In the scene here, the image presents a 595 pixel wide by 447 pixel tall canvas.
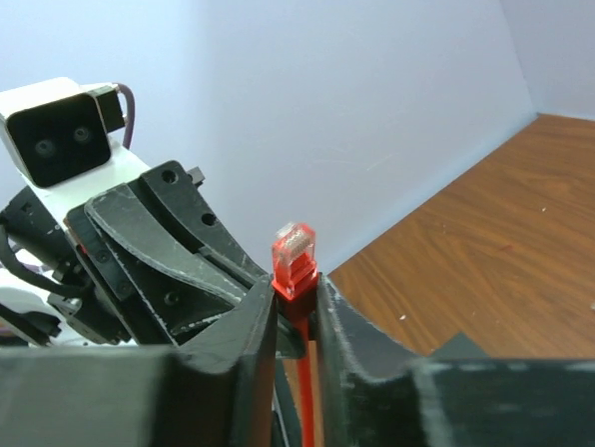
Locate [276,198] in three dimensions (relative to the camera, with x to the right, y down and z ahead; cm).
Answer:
(-4.2, -4.8, 76.9)

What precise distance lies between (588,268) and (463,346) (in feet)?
0.622

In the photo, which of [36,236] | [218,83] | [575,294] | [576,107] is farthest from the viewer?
[576,107]

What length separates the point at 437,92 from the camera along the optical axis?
76.4 centimetres

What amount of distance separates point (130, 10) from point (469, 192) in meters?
0.657

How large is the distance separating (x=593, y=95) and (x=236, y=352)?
82.9 centimetres

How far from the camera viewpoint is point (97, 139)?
0.208 meters

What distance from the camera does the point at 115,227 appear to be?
18.4cm

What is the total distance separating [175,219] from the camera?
195 millimetres

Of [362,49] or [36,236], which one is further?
[362,49]

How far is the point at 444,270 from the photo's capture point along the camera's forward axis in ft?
2.084

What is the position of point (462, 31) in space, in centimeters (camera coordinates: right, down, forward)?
(30.7, -35.6, 73.2)

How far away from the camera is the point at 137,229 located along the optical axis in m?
0.186

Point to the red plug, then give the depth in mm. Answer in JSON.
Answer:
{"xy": [296, 254], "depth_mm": 116}

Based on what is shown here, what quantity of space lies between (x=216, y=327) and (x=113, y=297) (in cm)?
13.1

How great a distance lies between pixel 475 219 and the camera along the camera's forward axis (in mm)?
682

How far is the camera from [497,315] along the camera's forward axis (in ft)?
1.701

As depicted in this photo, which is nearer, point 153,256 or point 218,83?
point 153,256
